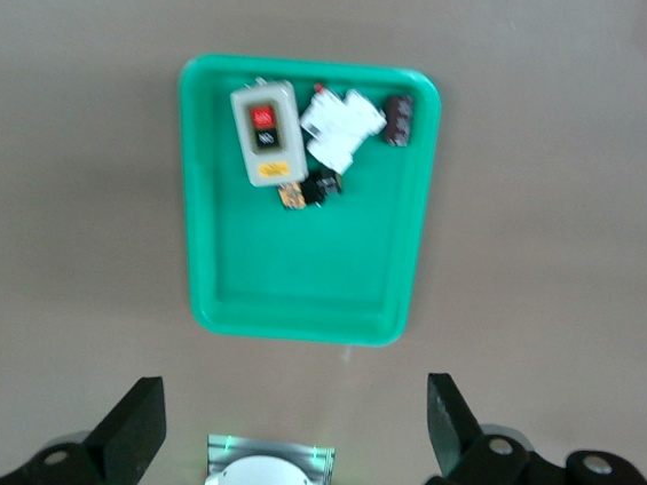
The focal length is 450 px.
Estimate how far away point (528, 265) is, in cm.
53.9
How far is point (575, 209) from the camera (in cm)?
50.9
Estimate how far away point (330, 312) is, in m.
0.57
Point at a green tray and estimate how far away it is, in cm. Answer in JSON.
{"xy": [324, 273], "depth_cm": 55.0}
